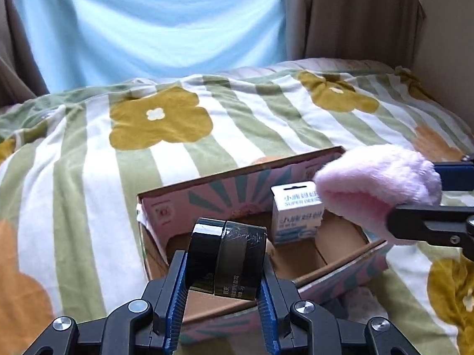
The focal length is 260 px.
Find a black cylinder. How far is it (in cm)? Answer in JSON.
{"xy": [226, 252], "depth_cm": 10.2}
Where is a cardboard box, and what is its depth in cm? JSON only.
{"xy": [340, 271], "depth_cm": 24.8}
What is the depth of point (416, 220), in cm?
9.7
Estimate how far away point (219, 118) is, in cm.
59.5
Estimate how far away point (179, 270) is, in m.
0.102
